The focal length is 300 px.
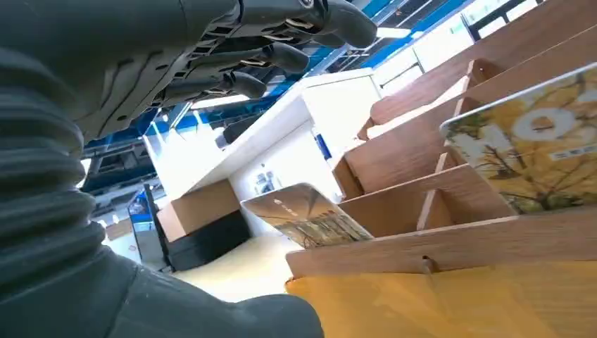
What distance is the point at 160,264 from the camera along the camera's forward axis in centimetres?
124.2

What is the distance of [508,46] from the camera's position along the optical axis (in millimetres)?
196
